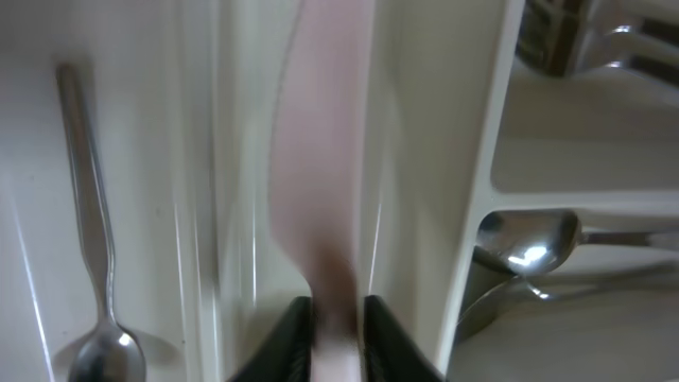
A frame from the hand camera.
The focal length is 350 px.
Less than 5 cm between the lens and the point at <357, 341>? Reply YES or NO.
NO.
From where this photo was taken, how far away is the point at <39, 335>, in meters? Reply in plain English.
The point at <39, 335> sits 0.136 m from the camera.
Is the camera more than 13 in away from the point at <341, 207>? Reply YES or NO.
NO.
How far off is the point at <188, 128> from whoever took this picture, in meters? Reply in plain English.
The distance between the lens and the point at <188, 128> is 0.128 m.
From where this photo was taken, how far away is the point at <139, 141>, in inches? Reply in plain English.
Seen from the camera, the point at <139, 141> lies at a depth of 4.9 in.
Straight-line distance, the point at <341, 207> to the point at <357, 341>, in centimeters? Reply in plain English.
Taking depth into account, the point at <341, 207> and the point at <357, 341> are 6.3 cm apart.
